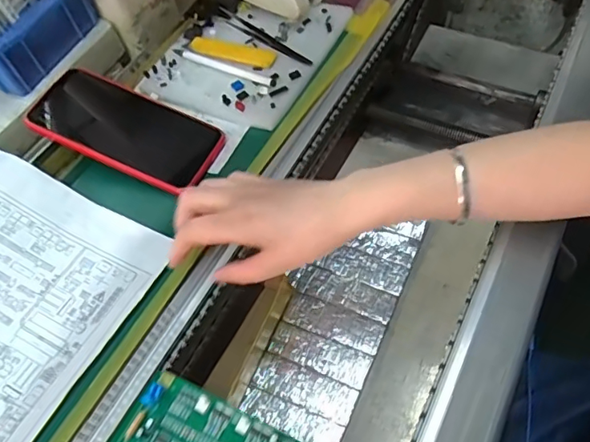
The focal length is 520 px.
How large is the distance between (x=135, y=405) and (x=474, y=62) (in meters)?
0.566

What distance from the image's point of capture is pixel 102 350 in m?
0.395

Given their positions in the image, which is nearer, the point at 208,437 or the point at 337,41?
the point at 208,437

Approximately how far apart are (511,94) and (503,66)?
102 millimetres

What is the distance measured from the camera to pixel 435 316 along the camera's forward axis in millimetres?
491

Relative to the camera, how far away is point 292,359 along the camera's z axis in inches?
19.07

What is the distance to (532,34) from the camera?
0.739 metres

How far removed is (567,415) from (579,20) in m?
0.527

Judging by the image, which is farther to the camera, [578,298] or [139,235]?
[578,298]

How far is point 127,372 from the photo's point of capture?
383 mm

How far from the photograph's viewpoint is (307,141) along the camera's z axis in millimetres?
493

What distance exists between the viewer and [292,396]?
466mm

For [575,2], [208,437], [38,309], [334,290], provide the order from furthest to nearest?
[575,2] → [334,290] → [38,309] → [208,437]

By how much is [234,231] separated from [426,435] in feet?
0.604

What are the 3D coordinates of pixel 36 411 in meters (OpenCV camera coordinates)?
(-0.175, 0.130, 0.379)

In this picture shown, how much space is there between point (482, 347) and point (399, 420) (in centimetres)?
13.4

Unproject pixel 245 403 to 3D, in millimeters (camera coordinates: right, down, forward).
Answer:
(-42, 161, 469)

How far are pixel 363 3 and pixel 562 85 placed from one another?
38.8 cm

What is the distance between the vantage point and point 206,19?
0.578 metres

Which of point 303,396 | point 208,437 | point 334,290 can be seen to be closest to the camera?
point 208,437

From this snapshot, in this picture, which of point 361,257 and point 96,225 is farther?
point 361,257

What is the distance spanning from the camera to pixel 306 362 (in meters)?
0.480

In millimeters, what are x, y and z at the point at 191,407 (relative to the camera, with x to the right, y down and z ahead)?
(-72, 132, 379)
